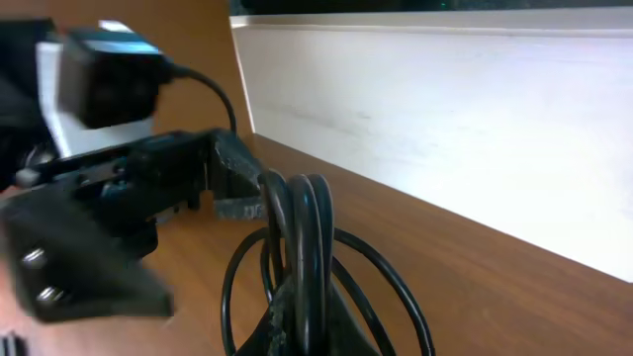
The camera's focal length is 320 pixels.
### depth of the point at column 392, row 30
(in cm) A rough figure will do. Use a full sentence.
The point at column 392, row 30 has a depth from the camera of 62 cm.

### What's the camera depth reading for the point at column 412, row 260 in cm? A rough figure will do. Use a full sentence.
The camera depth at the point at column 412, row 260 is 60 cm.

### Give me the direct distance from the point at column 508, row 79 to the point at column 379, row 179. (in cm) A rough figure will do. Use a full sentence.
A string stretched from the point at column 508, row 79 to the point at column 379, row 179 would measure 38 cm.

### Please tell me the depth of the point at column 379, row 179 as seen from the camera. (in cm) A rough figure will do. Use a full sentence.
In camera coordinates, the point at column 379, row 179 has a depth of 82 cm.

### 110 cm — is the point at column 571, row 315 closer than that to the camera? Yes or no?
Yes.

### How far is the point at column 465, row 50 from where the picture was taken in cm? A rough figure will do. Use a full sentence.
Along the camera's viewing axis, the point at column 465, row 50 is 54 cm out.

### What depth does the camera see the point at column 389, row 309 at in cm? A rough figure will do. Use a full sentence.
In this image, the depth of the point at column 389, row 309 is roughly 52 cm.

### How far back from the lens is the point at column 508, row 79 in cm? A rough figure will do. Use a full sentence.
The camera depth at the point at column 508, row 79 is 51 cm.

